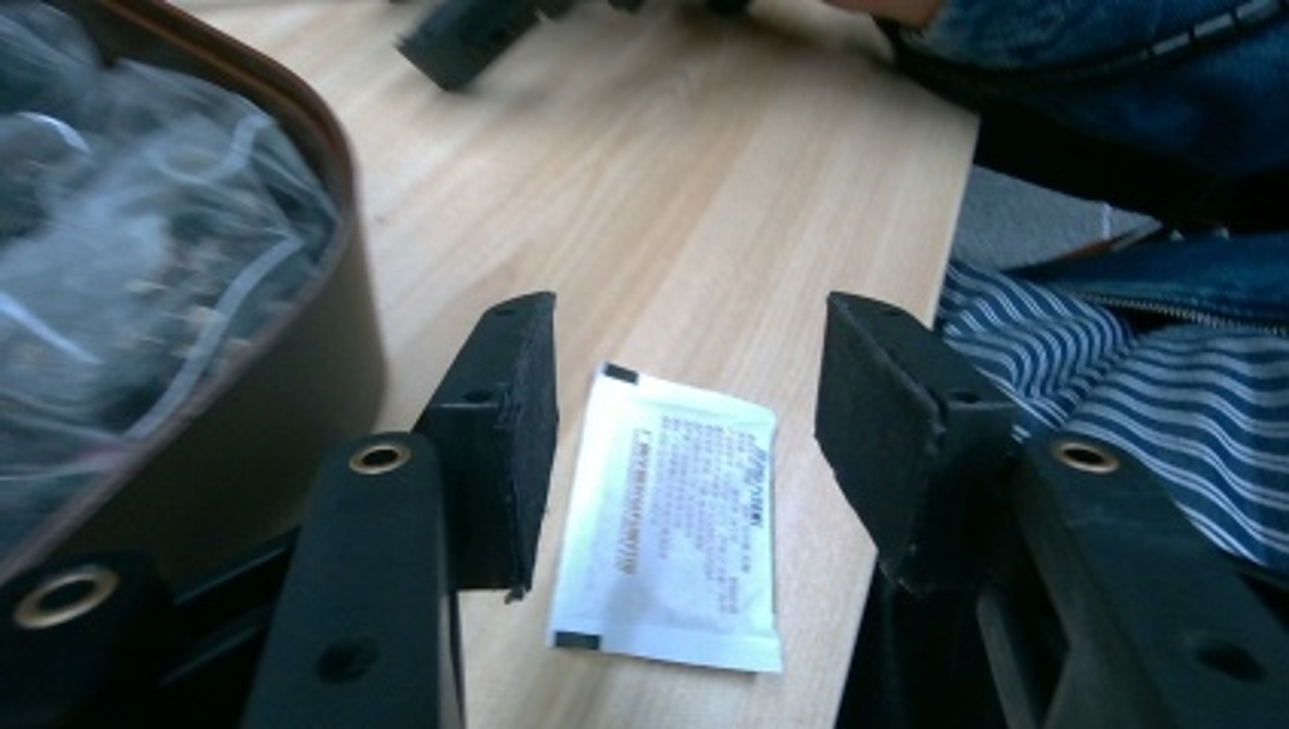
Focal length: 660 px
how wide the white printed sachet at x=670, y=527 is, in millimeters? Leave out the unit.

50

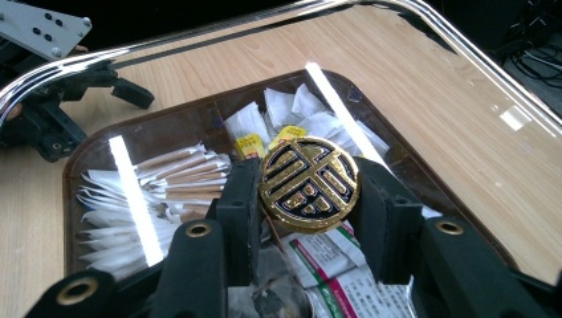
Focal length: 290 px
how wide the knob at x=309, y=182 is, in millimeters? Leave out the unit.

31

